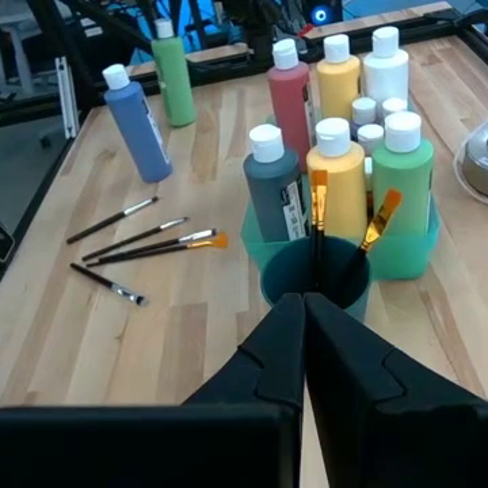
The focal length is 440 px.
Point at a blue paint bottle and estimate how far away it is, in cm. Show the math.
Location: (125, 95)
Opposite edges: (111, 67), (162, 179)
Apparent span = √((162 − 111)² + (179 − 67)²) = 123 px
Actual span ≈ 16.5 cm
Distance from the camera = focal length × actual span ÷ apparent span = 440 × 16.5 ÷ 123 = 59.0 cm
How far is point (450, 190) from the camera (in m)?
0.518
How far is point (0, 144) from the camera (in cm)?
290.5
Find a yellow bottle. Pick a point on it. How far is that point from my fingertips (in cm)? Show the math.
Where the fingertips would meet: pixel (311, 316), depth ≈ 10.9 cm
Yellow bottle: pixel (339, 68), depth ≈ 48.8 cm
Forward = object depth − fingertip depth = 48.8 − 10.9 = 37.9 cm
Right of the fingertips ≈ 6.8 cm
Down from the fingertips ≈ -21.1 cm
Total distance = √(forward² + right² + down²) = √(37.9² + 6.8² + (-21.1)²) = 43.9 cm
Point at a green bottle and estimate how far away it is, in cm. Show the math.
Location: (404, 153)
Opposite edges: (403, 111), (403, 235)
Apparent span = 235 − 111 = 124 px
Actual span ≈ 10.7 cm
Distance from the camera = focal length × actual span ÷ apparent span = 440 × 10.7 ÷ 124 = 38.0 cm
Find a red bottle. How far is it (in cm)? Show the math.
Location: (290, 72)
Opposite edges: (273, 108), (312, 103)
Apparent span = √((312 − 273)² + (108 − 103)²) = 39 px
Actual span ≈ 4.7 cm
Distance from the camera = focal length × actual span ÷ apparent span = 440 × 4.7 ÷ 39 = 53.0 cm
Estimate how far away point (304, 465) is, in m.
0.330
